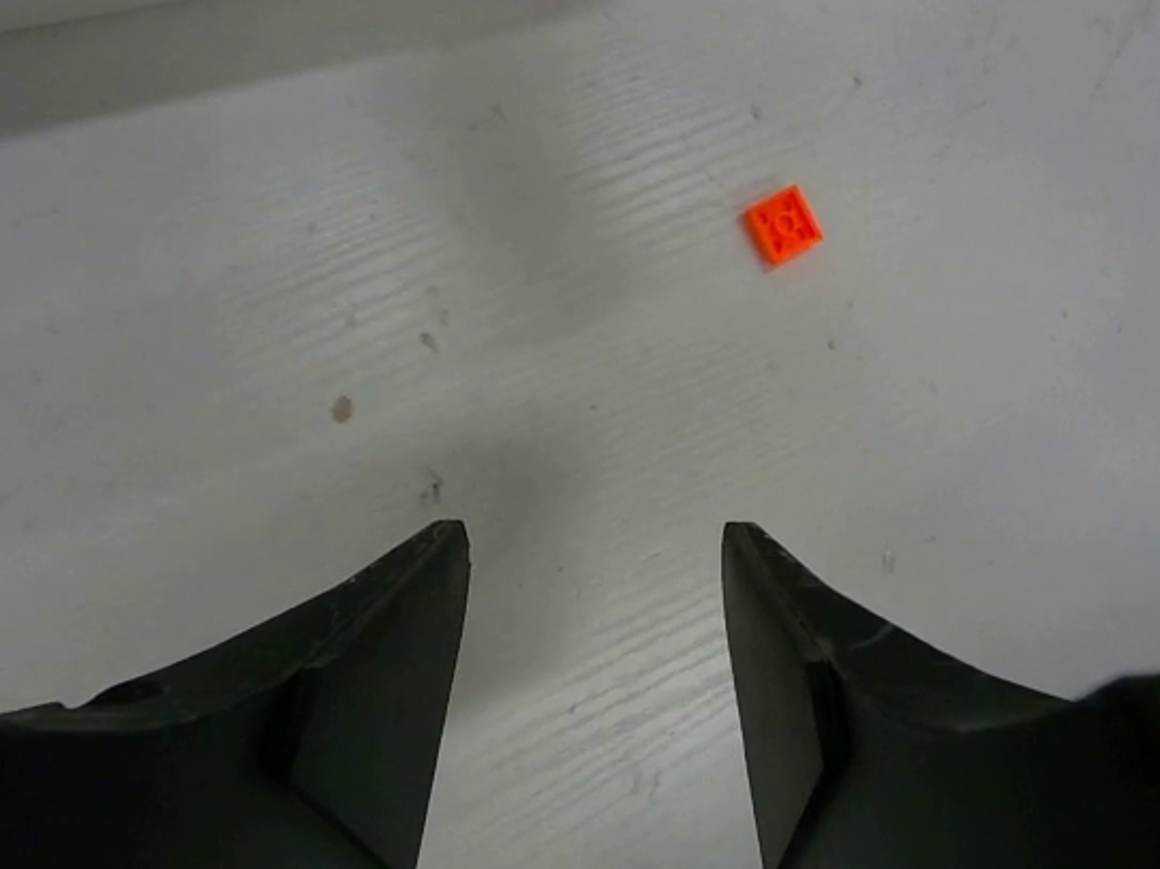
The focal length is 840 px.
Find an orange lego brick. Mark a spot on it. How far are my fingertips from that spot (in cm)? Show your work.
Where the fingertips would meet: at (605, 540), depth: about 14.9 cm
Orange lego brick: at (784, 223), depth: about 21.7 cm
Forward = object depth - fingertip depth = 21.7 - 14.9 = 6.8 cm
Right of the fingertips: about 4.4 cm
Down from the fingertips: about -7.5 cm
Total distance = sqrt(forward^2 + right^2 + down^2) = sqrt(6.8^2 + 4.4^2 + (-7.5)^2) = 11.0 cm
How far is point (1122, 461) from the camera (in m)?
0.250
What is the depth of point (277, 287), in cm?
18.2
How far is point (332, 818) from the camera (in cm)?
8.3
